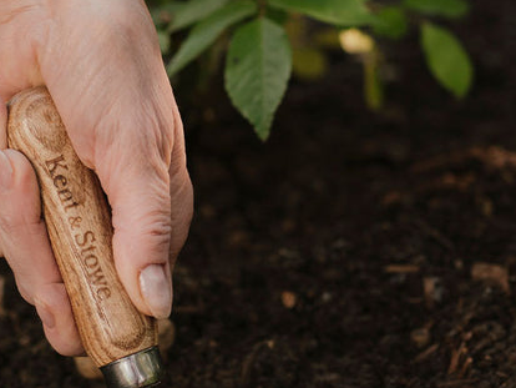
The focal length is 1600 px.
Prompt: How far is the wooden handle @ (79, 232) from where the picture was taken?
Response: Depth: 22 in.

